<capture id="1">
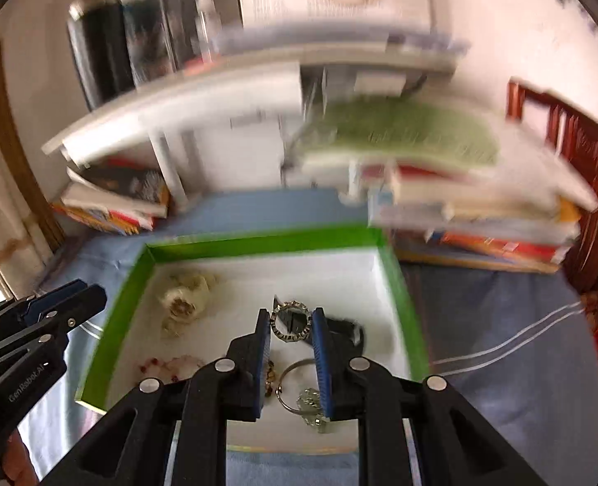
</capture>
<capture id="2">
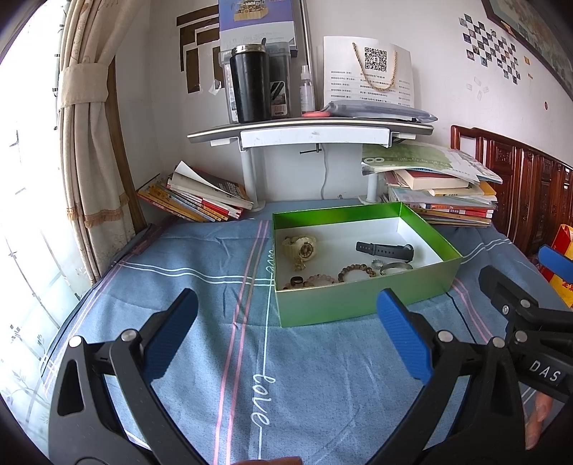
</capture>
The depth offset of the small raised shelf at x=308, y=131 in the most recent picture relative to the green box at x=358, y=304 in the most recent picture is 61 millimetres.
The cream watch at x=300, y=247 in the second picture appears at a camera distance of 378 millimetres.
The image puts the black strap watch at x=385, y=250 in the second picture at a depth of 362 millimetres.
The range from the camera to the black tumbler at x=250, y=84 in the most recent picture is 334 millimetres.
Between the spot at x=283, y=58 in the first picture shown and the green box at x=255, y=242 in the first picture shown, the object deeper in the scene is the green box at x=255, y=242 in the first picture shown.
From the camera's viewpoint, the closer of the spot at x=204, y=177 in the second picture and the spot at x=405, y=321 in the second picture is the spot at x=405, y=321 in the second picture.
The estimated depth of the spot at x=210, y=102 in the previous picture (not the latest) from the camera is 144 millimetres.
